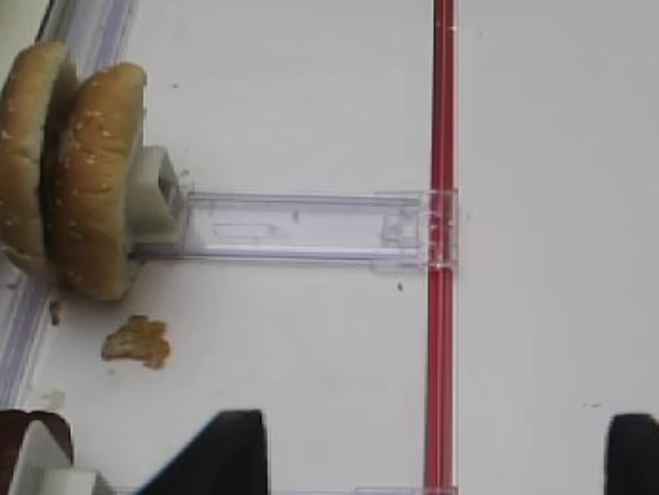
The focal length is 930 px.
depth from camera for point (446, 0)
In camera coordinates, point (446, 0) has a depth of 48.0cm.

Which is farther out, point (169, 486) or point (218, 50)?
Seen from the camera, of point (169, 486) and point (218, 50) the further one is point (218, 50).

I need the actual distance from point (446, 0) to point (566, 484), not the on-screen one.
Straight-line distance, point (446, 0) to point (566, 484): 26.0cm.

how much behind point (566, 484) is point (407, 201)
With point (566, 484) set to zero depth, point (407, 201) sits at 7.4cm.

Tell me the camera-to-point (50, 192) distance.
The z-distance from the camera to point (50, 192) is 34.3cm.

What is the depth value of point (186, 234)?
Point (186, 234) appears at a camera distance of 40.8cm.

